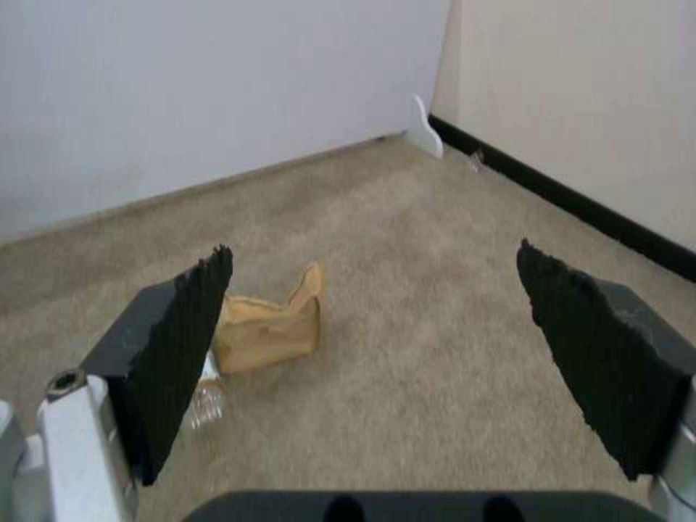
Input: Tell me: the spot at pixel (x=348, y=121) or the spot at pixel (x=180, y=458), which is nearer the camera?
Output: the spot at pixel (x=180, y=458)
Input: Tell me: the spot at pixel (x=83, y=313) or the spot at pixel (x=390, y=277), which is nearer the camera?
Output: the spot at pixel (x=83, y=313)
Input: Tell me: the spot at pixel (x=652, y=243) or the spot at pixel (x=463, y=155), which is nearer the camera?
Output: the spot at pixel (x=652, y=243)
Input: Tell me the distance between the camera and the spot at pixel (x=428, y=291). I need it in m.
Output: 0.648 m
